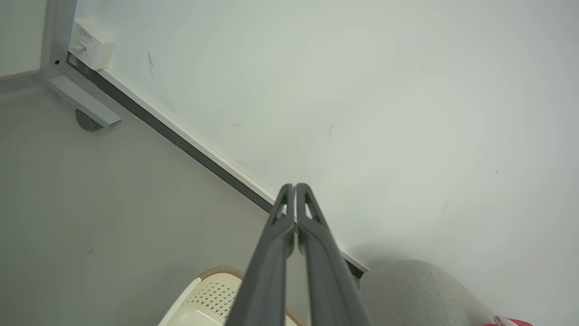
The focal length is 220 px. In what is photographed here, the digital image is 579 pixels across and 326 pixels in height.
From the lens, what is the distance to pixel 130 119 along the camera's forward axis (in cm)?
65.5

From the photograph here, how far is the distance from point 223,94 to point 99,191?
377 mm

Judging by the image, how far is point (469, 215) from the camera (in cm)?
67.3

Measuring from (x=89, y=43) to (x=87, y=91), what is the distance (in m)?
0.132

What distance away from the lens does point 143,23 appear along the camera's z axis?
1.764 feet

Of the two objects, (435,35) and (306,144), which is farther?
(306,144)

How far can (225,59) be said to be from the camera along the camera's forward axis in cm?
55.2

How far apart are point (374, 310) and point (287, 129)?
0.559m

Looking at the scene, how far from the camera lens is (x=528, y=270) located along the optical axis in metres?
0.750

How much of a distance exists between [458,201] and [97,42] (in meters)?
1.088

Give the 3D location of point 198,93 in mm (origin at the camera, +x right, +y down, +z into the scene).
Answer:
(-257, -218, 614)

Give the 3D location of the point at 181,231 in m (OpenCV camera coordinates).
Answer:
(-0.278, 0.152, 0.560)

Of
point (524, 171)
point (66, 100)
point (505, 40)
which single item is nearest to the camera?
point (505, 40)

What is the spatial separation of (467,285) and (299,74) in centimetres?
100.9

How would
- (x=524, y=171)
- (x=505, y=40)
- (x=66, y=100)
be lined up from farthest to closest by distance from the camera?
1. (x=524, y=171)
2. (x=66, y=100)
3. (x=505, y=40)

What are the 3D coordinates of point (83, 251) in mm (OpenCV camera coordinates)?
(-397, 155, 407)

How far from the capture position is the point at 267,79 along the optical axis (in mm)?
562

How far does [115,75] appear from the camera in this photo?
0.618 metres

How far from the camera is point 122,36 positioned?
1.847ft

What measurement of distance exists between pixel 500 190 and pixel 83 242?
3.385 ft

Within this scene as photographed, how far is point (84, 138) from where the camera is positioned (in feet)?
1.747

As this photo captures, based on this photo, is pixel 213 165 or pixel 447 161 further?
pixel 213 165

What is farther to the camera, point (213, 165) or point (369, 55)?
point (213, 165)
